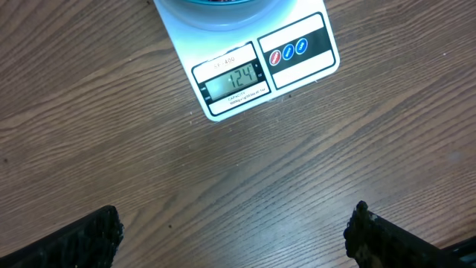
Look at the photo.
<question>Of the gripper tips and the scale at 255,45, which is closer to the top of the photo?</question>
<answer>The scale at 255,45.</answer>
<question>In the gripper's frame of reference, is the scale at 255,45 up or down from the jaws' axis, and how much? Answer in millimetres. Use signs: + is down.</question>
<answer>-46</answer>
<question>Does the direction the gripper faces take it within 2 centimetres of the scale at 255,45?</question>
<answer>No.</answer>
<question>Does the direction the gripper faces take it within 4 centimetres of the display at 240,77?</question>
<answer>Yes.</answer>
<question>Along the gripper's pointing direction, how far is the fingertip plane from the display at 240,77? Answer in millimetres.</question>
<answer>182</answer>
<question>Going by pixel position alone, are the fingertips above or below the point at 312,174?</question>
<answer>Below.</answer>
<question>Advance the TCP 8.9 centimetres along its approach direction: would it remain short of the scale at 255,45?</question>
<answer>Yes.</answer>
